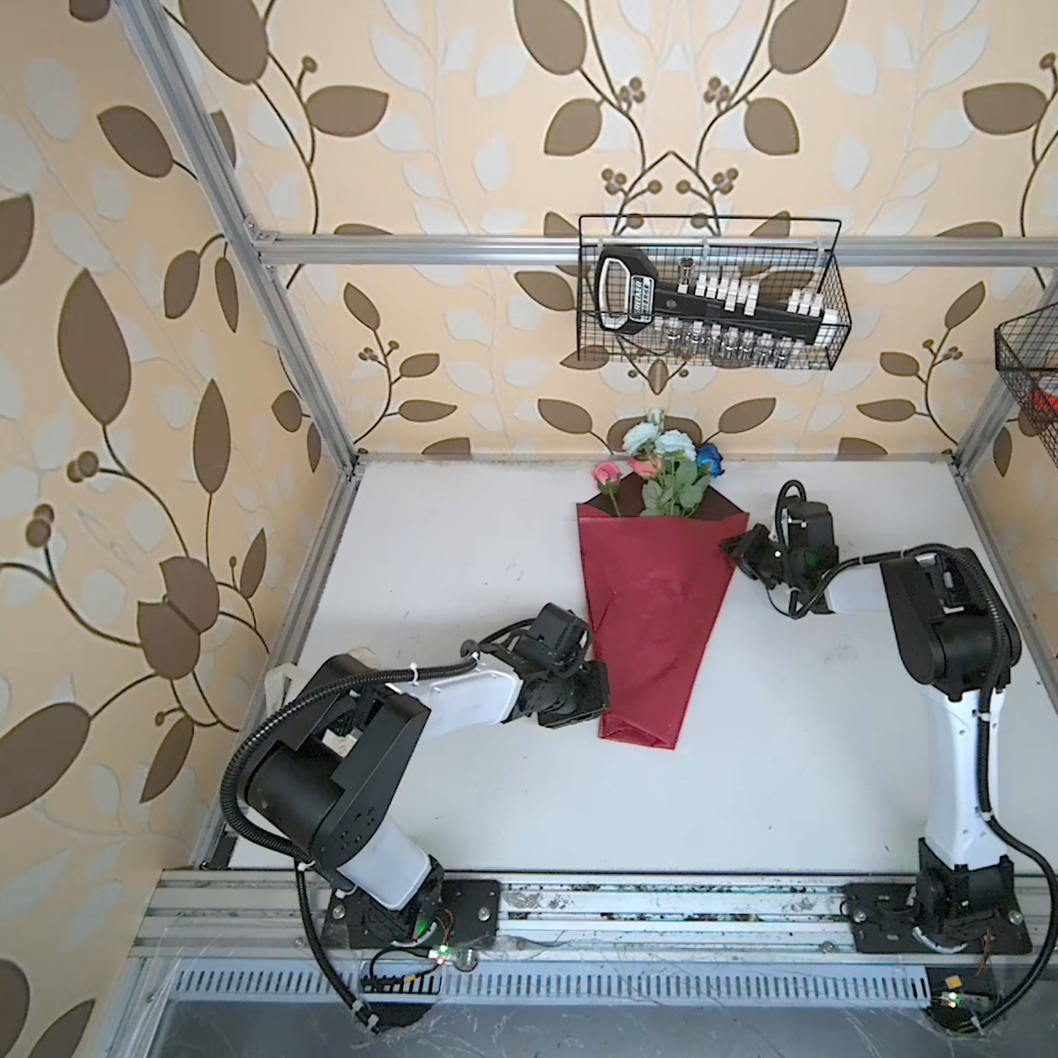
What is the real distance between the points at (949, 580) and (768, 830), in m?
0.393
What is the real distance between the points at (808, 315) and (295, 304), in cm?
78.3
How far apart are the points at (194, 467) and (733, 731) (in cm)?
79.8
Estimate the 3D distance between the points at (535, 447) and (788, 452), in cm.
49.1
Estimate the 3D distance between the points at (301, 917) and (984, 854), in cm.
74.4
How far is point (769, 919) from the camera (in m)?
0.760
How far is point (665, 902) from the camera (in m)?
0.768
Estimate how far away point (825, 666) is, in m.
0.958
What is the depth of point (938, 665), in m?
0.600
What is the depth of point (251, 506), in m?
0.979
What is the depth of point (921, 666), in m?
0.616
